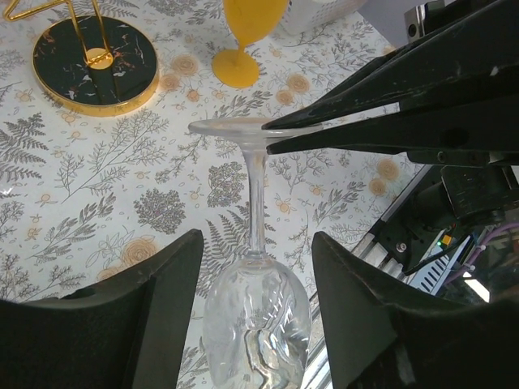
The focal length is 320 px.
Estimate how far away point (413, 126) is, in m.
0.119
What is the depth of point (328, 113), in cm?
13.3
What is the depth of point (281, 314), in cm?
18.4
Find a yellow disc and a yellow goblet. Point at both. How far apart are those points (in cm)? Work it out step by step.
Yellow disc: pixel (235, 68), depth ≈ 49.4 cm
Yellow goblet: pixel (251, 18), depth ≈ 36.9 cm
Offset across the image ≈ 3.0 cm
Depth offset = 49.4 - 36.9 = 12.5 cm
Straight-line distance = sqrt(offset across the image^2 + depth offset^2) = sqrt(3.0^2 + 12.5^2) = 12.9 cm
